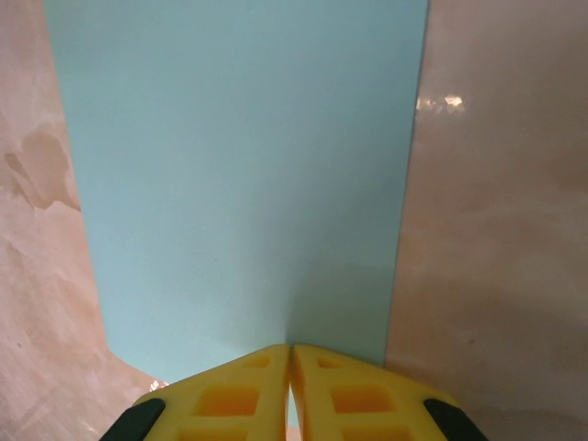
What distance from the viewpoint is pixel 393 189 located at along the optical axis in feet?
0.208

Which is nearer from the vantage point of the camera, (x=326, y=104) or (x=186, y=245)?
(x=326, y=104)

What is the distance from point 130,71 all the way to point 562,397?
109 millimetres

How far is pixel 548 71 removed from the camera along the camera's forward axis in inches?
1.87

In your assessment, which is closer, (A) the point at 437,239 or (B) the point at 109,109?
(A) the point at 437,239

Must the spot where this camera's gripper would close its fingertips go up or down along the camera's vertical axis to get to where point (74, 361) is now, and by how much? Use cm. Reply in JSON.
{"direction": "down", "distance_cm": 2.7}

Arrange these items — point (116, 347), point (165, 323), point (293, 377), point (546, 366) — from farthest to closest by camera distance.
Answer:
point (116, 347), point (165, 323), point (293, 377), point (546, 366)

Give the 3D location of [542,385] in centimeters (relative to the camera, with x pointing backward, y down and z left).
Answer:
(-6.2, 2.8, -4.3)

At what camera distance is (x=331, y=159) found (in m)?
0.067

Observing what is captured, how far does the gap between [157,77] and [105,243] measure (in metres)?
0.060

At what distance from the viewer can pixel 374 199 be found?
6.6 cm

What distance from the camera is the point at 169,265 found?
0.335ft

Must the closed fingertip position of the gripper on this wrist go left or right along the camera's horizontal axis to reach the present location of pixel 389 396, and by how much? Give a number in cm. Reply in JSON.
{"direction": "right", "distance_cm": 1.7}

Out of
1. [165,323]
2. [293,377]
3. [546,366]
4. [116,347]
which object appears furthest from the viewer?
[116,347]

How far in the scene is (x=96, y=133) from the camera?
0.321 feet

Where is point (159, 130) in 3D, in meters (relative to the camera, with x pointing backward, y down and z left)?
(-0.086, -0.023, 0.032)

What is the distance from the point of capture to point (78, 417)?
0.609 feet

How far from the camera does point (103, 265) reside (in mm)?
120

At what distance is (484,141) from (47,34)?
0.355 feet

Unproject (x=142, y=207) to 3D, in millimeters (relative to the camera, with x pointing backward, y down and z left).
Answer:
(-99, -5, 42)

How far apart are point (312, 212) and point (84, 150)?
0.073 meters

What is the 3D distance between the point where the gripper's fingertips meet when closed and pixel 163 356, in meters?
0.053

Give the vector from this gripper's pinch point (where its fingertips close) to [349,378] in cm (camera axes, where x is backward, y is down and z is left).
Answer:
(2.3, -0.5, -1.0)

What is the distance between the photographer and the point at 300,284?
81mm

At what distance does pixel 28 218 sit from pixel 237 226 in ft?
0.334

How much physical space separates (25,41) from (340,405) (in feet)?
0.406

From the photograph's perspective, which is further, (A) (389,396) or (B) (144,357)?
(B) (144,357)
